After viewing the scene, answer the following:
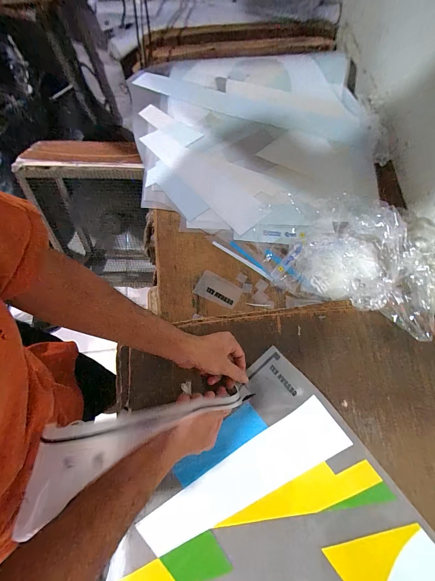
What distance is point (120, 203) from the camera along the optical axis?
1.027 m

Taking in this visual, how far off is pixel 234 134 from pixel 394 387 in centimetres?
67.2

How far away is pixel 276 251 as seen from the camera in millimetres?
608

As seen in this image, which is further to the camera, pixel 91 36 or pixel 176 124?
pixel 91 36

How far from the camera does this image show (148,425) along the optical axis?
12.47 inches

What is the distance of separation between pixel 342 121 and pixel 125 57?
760 millimetres

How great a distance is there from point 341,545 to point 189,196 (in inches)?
27.75

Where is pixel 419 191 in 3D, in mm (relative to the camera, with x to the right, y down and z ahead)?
(452, -223, 603)

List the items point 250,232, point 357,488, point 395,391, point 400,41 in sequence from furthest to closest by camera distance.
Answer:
point 400,41, point 250,232, point 395,391, point 357,488

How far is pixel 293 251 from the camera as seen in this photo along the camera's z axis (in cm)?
60.5

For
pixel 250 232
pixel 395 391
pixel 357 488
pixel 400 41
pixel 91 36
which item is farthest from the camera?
pixel 91 36

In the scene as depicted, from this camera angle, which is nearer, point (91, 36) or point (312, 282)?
point (312, 282)

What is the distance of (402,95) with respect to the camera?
62.3 cm

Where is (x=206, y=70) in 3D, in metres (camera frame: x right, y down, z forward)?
(-0.029, -0.560, 0.686)

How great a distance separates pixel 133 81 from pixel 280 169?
0.429m

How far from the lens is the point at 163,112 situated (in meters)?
0.692

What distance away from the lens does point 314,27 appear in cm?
81.2

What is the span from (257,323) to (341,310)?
0.571ft

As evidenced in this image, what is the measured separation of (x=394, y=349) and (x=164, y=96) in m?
0.800

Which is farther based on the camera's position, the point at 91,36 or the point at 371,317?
the point at 91,36

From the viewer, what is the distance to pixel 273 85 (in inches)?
27.31

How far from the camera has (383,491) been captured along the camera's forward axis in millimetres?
442

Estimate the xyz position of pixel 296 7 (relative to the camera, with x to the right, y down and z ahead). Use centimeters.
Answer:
(25.5, -91.0, 86.6)
